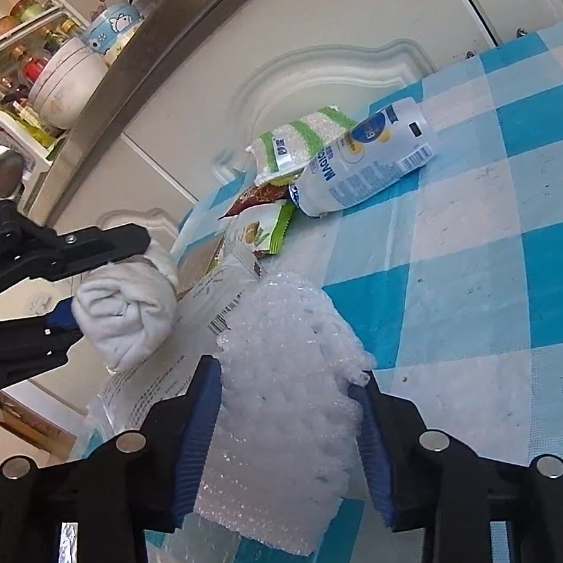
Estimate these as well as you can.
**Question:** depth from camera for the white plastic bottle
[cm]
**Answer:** 20.8cm

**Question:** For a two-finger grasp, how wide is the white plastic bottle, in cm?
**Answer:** 4.0cm

